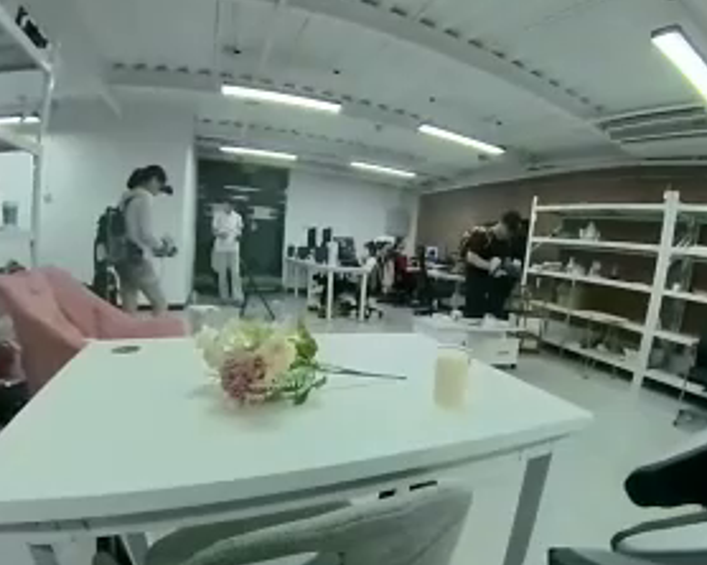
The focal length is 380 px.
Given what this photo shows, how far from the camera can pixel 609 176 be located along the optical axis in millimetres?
4171

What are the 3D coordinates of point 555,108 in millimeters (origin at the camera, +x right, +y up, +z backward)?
(1980, 1896, -3557)

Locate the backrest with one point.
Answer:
(364, 561)

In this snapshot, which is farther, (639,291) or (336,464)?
(639,291)

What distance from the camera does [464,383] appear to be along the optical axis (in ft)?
1.774

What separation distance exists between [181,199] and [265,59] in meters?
2.242

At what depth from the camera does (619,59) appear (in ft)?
8.704

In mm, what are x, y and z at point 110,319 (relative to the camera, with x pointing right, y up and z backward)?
(-1182, -138, -1793)

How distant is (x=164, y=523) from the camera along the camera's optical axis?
339 millimetres

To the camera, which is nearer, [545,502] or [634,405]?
[545,502]

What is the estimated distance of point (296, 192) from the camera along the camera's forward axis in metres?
5.561

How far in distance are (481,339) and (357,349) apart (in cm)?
274.8

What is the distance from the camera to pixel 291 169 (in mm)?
5581

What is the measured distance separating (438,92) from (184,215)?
3.604 m

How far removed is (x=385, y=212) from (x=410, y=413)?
5383 millimetres

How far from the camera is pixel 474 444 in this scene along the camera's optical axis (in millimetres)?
427

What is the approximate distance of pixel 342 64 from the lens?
3944mm

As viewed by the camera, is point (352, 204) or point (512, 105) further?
point (352, 204)
